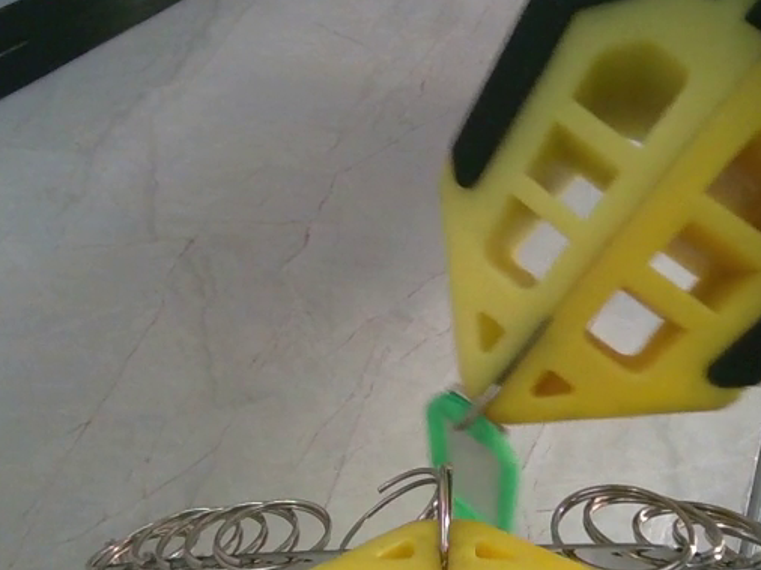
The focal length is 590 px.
[request] How far should the hand move laterally to line up with the mint-green key near <472, 457>, in inches? Leave out the unit. Count left as positive. Write not visible for anything that's not in the picture.
[reply] -0.2
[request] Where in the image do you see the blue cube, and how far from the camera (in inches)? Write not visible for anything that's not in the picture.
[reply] not visible
